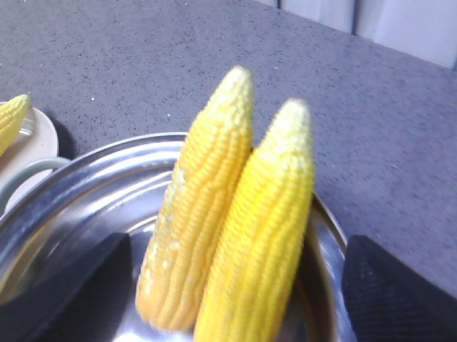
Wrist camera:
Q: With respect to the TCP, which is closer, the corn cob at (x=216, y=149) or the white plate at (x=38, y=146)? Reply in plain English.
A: Weighing the corn cob at (x=216, y=149) against the white plate at (x=38, y=146), the one closer to the hand is the corn cob.
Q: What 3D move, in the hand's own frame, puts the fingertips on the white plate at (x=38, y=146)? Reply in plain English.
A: In gripper coordinates, the offset from the fingertips to the white plate at (x=38, y=146) is 23.9 cm to the left, 6.7 cm down and 33.0 cm forward.
